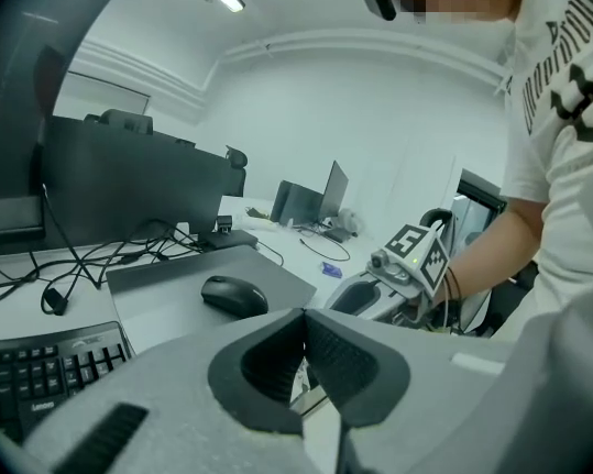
- The spot at (212, 121) vs the spot at (317, 249), which is nearer the lens?
A: the spot at (212, 121)
B: the spot at (317, 249)
- B: the spot at (317, 249)
- Estimate, in the real 3D scene, the distance from the spot at (257, 202) to the spot at (317, 249).
A: 1.89 m
B: 9.14 m
C: 0.86 m
D: 4.16 m
- C: 0.86 m
- How much distance separates the camera from the spot at (318, 187)?
A: 1.30 m
B: 1.83 m
- B: 1.83 m
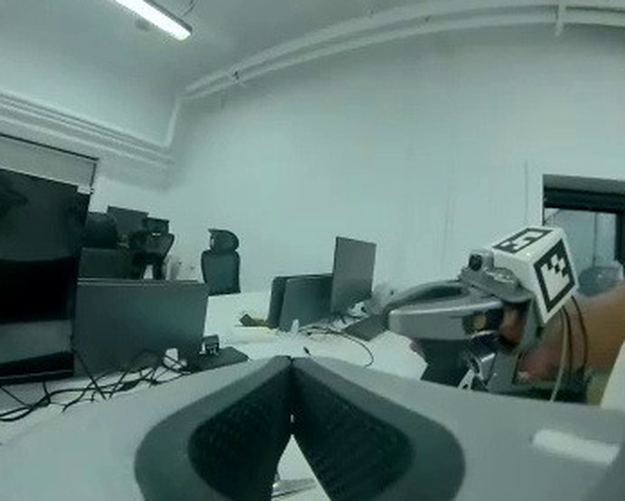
- The spot at (342, 171) vs the spot at (196, 257), which is nearer the lens?
A: the spot at (342, 171)
B: the spot at (196, 257)
- A: the spot at (342, 171)
- Estimate, in the real 3D scene, the distance from the spot at (487, 27) to the spot at (293, 54).
A: 1.72 m
B: 0.26 m
C: 0.91 m
D: 0.49 m
- A: 1.72 m
- How much distance separates the camera from the spot at (293, 54)?
A: 0.64 m
B: 1.18 m
C: 2.18 m
- C: 2.18 m
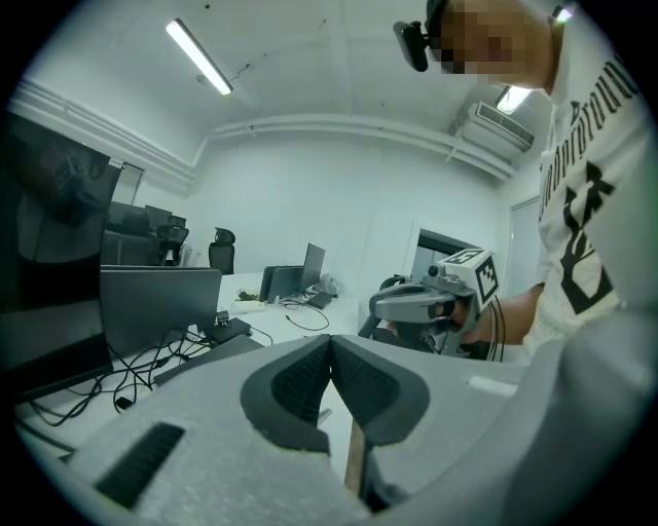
- The spot at (225, 133) vs the spot at (402, 128), which is nearer the lens?
A: the spot at (225, 133)
B: the spot at (402, 128)
- B: the spot at (402, 128)
- Estimate, in the real 3D scene, the distance from the spot at (402, 128) to the spot at (225, 133).
A: 0.67 m
B: 1.39 m
C: 2.92 m
- C: 2.92 m
- How much distance separates the camera from the spot at (342, 177)?
A: 1.95 m
B: 3.98 m
- A: 1.95 m
